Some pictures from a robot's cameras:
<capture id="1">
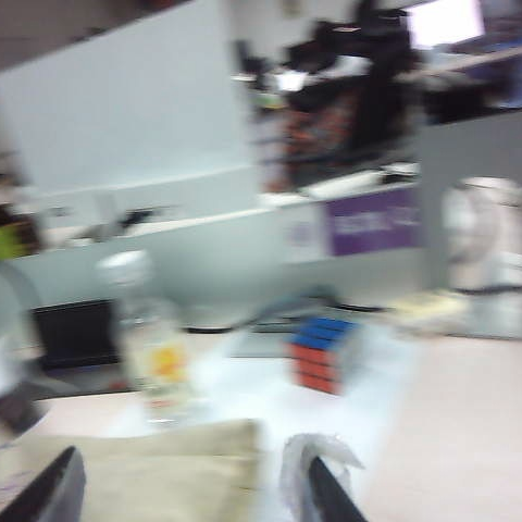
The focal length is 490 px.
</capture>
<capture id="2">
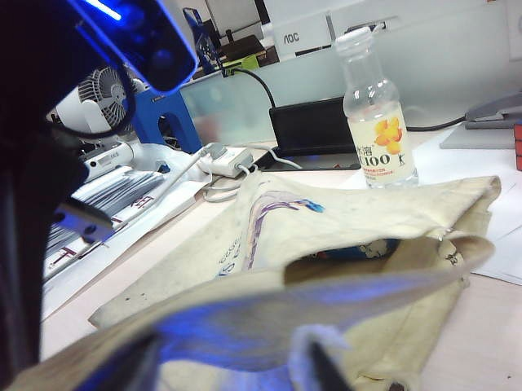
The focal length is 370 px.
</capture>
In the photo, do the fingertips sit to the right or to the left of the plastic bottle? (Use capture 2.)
left
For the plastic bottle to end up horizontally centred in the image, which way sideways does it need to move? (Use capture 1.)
right
